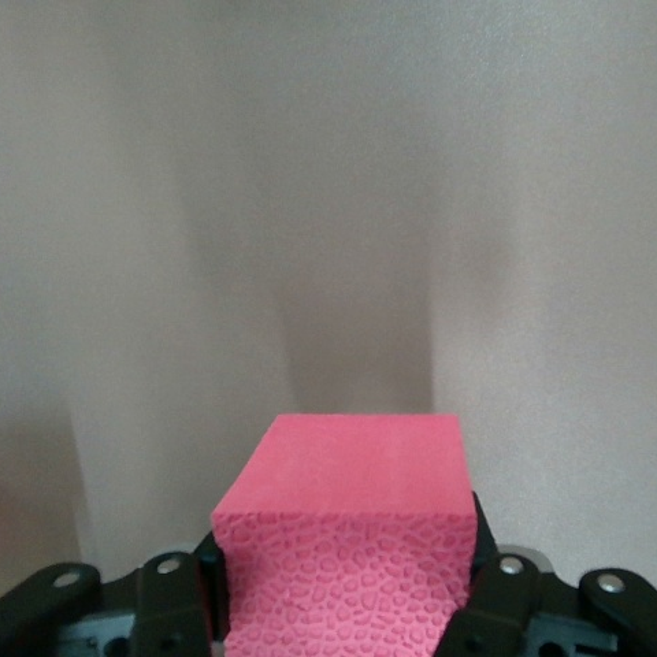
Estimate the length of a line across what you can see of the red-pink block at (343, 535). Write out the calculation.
Actual size ≈ 5.9 cm
Edges: (215, 535), (474, 535)
Size in the image = 474 − 215 = 259 px
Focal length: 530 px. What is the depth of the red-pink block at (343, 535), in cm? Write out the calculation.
Distance = focal length × actual size ÷ size in the image = 530 × 5.9 ÷ 259 = 12.1 cm
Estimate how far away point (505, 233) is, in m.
0.231
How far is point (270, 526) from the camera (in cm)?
11.9
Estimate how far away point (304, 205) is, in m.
0.239
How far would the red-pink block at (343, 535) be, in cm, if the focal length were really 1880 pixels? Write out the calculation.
Distance = focal length × actual size ÷ size in the image = 1880 × 5.9 ÷ 259 = 42.8 cm
